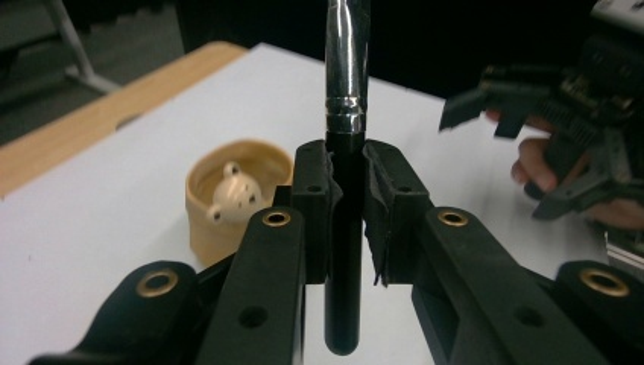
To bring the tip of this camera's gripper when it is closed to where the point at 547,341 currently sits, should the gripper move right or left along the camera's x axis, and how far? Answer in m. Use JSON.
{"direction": "right", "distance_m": 0.024}

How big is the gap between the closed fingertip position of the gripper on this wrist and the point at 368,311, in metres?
0.18

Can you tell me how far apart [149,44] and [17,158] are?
1.94 m

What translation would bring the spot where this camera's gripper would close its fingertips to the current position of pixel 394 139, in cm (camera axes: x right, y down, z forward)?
(8.2, -4.8, 29.2)

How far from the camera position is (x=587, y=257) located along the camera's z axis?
0.975 ft

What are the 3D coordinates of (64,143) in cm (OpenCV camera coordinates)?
(-29.4, -4.5, 37.3)

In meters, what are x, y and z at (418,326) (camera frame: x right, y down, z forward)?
(0.071, 0.106, 0.243)

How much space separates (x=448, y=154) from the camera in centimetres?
38.7

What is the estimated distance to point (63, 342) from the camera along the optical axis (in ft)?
0.71

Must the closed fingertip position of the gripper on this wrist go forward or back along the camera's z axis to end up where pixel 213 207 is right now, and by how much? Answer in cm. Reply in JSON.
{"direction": "forward", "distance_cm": 7.7}

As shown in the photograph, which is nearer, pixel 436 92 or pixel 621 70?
pixel 621 70

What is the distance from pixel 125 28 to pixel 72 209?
232.0cm

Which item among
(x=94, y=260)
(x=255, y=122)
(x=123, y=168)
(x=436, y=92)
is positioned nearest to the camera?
(x=94, y=260)

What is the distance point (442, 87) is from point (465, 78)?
0.179 feet

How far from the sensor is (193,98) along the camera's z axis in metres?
0.43

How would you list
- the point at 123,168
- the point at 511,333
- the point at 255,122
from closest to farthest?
the point at 511,333 < the point at 123,168 < the point at 255,122

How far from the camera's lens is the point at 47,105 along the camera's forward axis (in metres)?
1.47

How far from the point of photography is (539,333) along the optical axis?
43 millimetres

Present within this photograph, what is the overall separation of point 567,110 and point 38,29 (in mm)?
1875

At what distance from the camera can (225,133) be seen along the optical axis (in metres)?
0.38

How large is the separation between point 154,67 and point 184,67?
59.26 inches

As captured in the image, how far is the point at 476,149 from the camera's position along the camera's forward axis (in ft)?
1.30

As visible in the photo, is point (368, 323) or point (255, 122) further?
point (255, 122)

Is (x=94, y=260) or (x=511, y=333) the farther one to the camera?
(x=94, y=260)

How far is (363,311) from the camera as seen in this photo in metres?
0.25

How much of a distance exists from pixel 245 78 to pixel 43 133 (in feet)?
0.83

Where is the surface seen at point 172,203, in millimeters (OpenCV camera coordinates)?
(-139, 19, 306)
